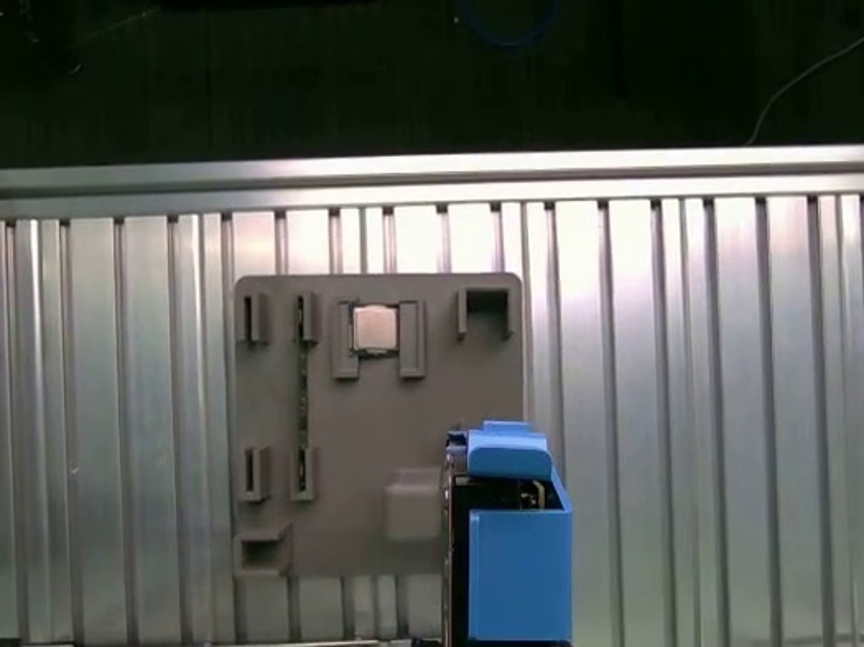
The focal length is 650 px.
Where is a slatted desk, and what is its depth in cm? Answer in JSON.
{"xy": [751, 402], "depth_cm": 48.1}
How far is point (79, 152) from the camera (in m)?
1.283
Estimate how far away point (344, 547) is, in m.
0.468
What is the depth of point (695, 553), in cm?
48.0
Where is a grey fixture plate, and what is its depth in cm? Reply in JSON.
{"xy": [371, 437], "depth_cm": 46.8}
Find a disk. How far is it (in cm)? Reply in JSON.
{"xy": [512, 550], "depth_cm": 12.2}
